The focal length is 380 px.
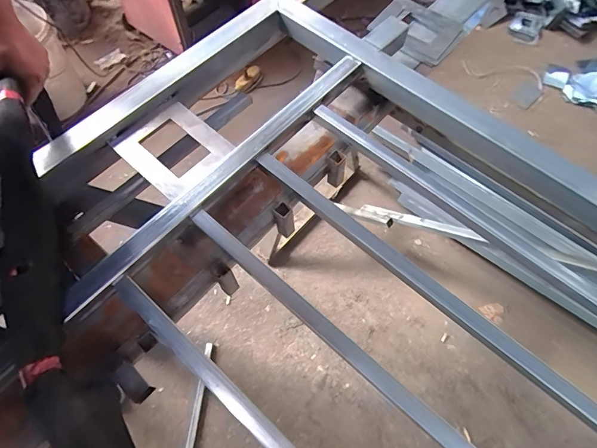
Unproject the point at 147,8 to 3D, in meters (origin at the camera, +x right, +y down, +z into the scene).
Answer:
(-0.647, -0.920, 1.624)

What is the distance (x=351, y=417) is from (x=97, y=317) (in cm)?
90.3

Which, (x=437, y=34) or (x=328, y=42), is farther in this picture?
(x=437, y=34)

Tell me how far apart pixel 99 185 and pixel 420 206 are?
3.737ft

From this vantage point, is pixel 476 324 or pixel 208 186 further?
pixel 208 186

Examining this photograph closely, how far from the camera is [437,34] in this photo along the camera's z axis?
733mm

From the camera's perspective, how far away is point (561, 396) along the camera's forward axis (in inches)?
15.88

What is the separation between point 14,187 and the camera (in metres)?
0.417

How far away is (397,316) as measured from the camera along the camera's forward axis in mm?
1299

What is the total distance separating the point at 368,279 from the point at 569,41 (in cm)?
171.5

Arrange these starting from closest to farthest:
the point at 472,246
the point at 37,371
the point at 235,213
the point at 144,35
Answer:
the point at 37,371, the point at 235,213, the point at 472,246, the point at 144,35

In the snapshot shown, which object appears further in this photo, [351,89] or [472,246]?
[472,246]

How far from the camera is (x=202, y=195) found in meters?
0.500

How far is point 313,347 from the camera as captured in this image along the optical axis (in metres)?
1.223

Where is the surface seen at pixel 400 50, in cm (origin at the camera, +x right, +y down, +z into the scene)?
(19.4, -32.9, 72.1)

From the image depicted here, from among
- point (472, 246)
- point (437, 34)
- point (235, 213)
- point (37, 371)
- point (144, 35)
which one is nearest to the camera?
point (37, 371)

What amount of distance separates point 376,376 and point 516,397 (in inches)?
42.32

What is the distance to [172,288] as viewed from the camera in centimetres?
51.8

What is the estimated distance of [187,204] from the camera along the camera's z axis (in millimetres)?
491

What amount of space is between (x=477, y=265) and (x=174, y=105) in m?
1.200

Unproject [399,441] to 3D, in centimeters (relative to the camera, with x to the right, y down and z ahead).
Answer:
(30.1, 65.1, 113.6)

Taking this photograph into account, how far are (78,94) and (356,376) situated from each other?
1615 mm

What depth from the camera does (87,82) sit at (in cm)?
168.6
